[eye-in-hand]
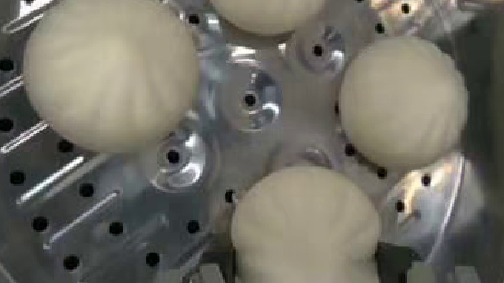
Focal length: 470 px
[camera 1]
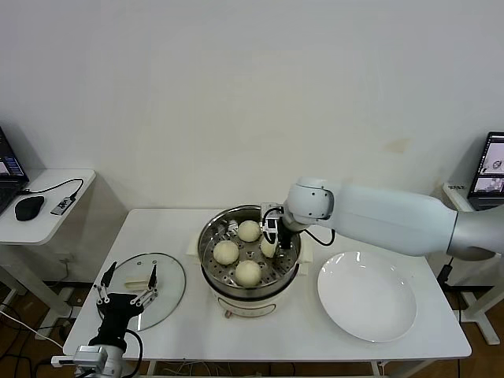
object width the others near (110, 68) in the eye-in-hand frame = 0.07 m
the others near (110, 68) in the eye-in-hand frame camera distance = 0.19 m
